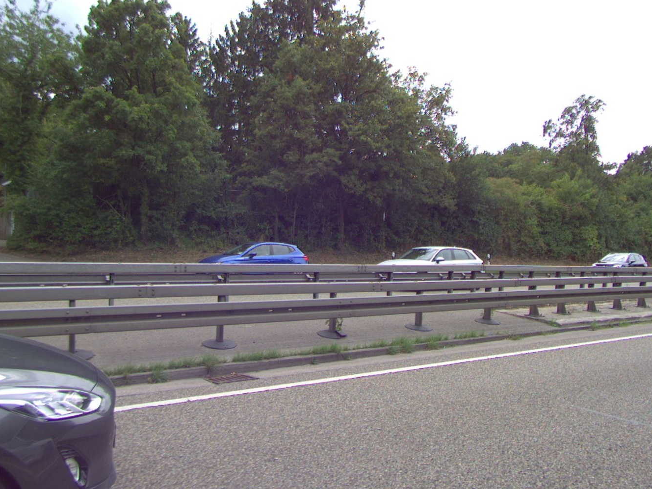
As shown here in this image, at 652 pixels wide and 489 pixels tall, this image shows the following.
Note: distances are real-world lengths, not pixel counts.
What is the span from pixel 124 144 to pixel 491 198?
28168 mm

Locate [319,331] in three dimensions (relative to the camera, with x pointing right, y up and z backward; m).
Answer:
(-0.12, -1.33, -7.71)

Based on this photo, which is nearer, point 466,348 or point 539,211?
point 466,348

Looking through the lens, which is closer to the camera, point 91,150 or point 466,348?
point 466,348

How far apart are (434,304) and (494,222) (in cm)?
3341

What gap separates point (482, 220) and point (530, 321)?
28949 millimetres

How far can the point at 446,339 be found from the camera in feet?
27.6

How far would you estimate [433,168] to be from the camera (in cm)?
3322

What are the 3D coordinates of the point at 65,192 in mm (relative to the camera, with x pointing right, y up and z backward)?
(-11865, 2285, -21084)

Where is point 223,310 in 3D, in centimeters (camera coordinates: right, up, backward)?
(-143, -88, -657)

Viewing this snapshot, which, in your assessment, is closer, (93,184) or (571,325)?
(571,325)

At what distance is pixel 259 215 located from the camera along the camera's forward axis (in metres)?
27.4

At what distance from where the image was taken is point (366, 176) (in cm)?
3280

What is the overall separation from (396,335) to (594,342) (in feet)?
11.7

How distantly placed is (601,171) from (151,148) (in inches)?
1965

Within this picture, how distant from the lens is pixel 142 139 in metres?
20.5

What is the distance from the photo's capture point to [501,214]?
39.9 m

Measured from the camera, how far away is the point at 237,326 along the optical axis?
746 cm

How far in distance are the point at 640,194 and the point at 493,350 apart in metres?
67.4

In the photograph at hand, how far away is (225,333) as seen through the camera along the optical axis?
716 cm

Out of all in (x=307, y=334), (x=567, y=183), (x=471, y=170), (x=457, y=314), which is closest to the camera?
(x=307, y=334)

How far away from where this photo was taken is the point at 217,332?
683 centimetres

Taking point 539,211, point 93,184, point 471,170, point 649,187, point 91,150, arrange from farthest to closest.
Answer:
point 649,187 → point 539,211 → point 471,170 → point 93,184 → point 91,150
